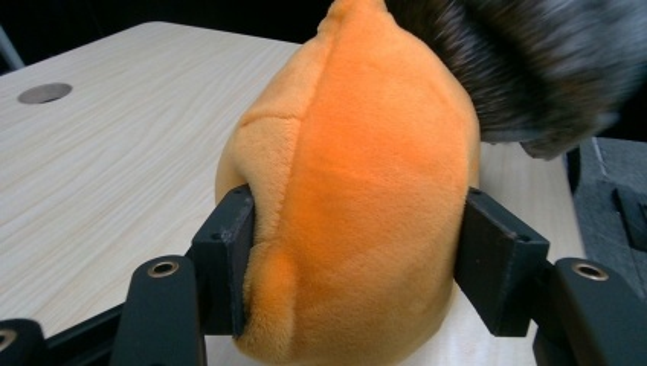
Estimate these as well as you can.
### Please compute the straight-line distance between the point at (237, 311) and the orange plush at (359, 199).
3.7 cm

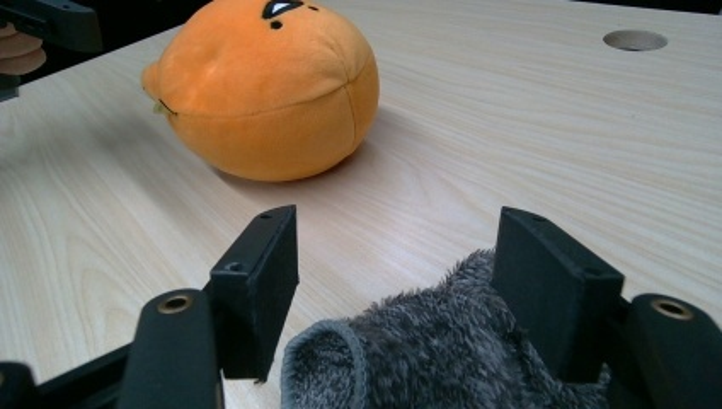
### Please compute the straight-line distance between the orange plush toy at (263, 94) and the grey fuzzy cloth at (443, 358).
15.8 cm

